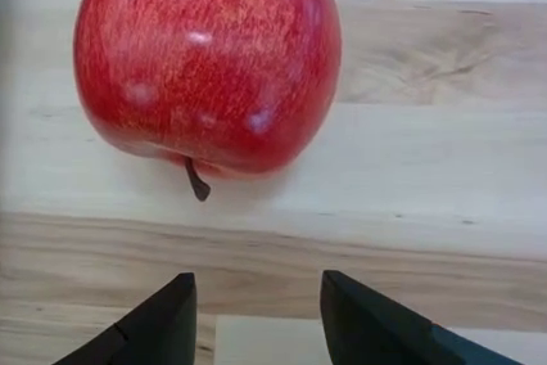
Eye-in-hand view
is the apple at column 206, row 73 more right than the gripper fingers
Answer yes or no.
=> no
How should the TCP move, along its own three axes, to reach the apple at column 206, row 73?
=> 0.014 m left, 0.054 m up and 0.014 m forward
